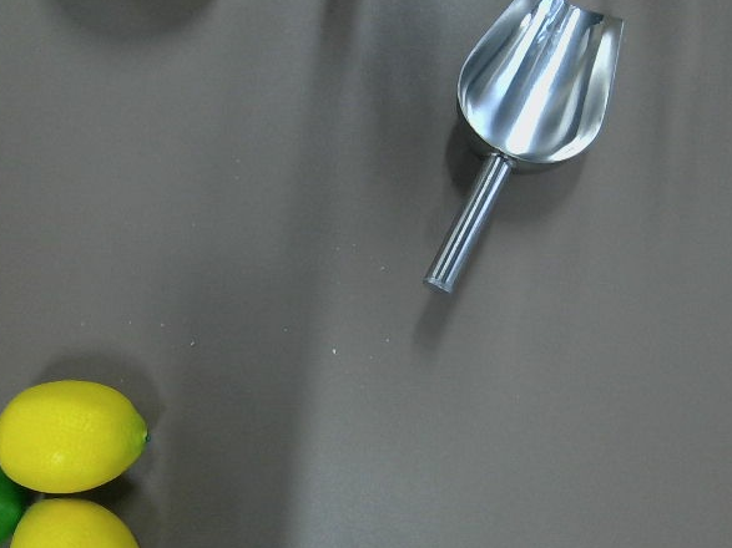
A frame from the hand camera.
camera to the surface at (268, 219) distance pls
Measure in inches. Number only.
16.0
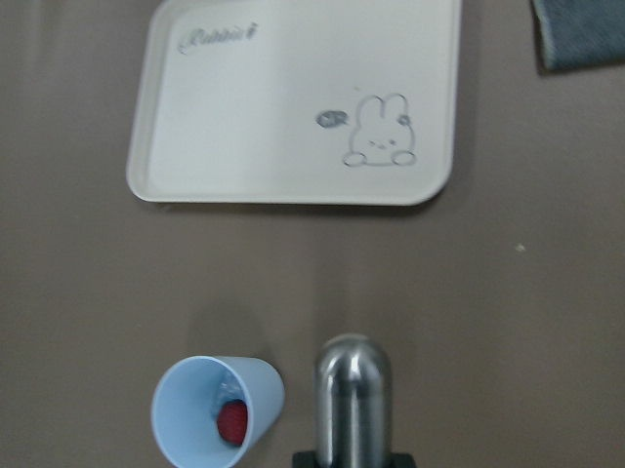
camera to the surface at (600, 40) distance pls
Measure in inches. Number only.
12.7
